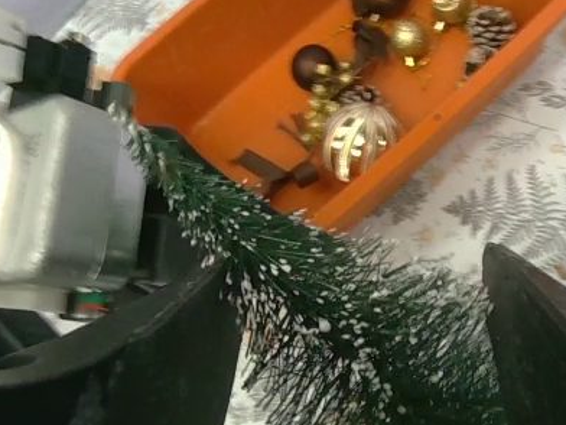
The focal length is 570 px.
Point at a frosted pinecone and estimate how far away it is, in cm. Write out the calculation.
Pixel: (493, 25)
Opposite edges: (488, 46), (493, 7)
Apparent span = sqrt((493 - 488)^2 + (46 - 7)^2) = 39 px
Physical span: about 3.6 cm
Distance = focal length * physical span / apparent span = 570 * 3.6 / 39 = 52.6 cm
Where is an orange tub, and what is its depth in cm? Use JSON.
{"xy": [210, 75], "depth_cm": 58.6}
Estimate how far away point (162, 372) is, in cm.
8.9
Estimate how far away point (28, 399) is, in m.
0.055
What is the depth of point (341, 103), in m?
0.537
